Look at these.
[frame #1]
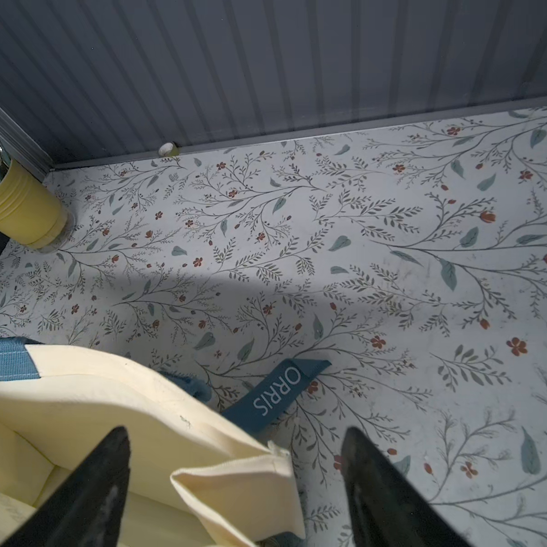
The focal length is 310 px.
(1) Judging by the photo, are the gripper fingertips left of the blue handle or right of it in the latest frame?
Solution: right
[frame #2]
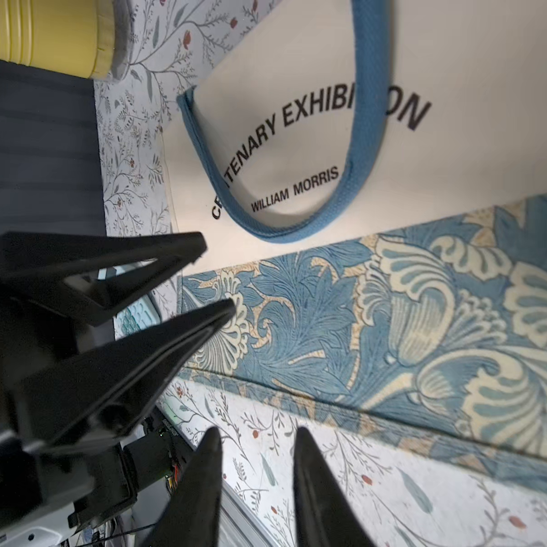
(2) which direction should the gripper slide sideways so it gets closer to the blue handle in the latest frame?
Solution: right
